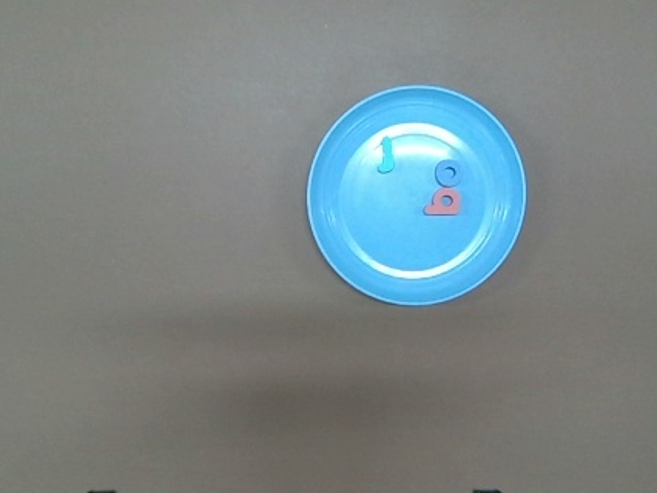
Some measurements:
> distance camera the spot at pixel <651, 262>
About 0.571 metres.
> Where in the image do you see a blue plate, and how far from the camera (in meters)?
<369, 248>, 0.562 metres
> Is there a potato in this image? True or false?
False
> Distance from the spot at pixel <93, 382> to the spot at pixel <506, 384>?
Around 0.407 metres.
